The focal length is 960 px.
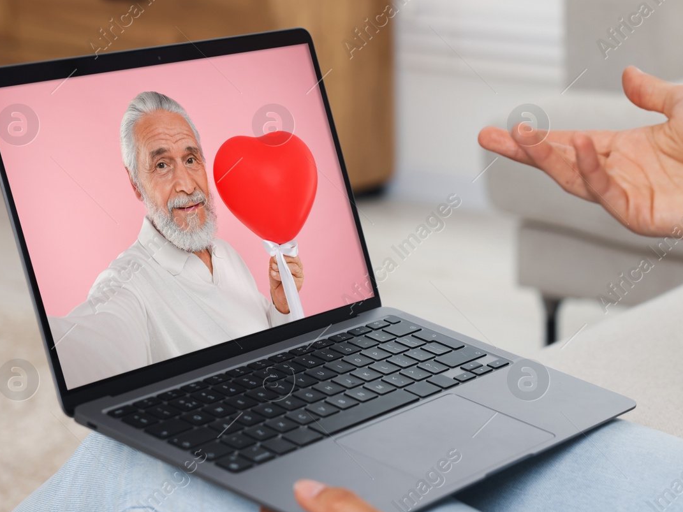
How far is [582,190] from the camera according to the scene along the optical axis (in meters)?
0.74

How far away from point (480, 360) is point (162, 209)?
0.26 meters

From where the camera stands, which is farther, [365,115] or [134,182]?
[365,115]

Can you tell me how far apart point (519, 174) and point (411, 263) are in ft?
2.58

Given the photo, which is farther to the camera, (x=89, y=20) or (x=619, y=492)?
(x=89, y=20)

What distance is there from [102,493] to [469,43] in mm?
2063

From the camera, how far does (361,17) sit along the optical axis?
2519 millimetres

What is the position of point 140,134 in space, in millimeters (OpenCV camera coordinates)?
(-147, -89, 715)

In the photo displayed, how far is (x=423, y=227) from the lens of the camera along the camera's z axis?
247 centimetres

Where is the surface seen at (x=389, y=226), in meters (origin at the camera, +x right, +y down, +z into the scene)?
(0.13, -0.08, 2.48)

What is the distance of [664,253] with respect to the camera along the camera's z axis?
1.45 meters

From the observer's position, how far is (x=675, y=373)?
0.86 meters

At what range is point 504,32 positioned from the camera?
2.43 m

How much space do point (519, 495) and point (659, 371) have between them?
0.29 meters

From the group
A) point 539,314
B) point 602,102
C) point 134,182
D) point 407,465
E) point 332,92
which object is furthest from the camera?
point 332,92

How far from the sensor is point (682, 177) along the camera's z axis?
2.36ft

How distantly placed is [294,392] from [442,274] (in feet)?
5.16

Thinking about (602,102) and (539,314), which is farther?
(539,314)

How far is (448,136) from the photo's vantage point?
102 inches

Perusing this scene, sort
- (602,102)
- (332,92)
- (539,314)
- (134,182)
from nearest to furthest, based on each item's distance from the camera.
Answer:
(134,182) < (602,102) < (539,314) < (332,92)

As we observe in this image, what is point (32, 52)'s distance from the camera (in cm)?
277

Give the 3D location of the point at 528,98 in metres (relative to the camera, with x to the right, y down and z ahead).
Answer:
(0.44, -0.37, 2.25)

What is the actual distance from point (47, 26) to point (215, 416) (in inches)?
91.8
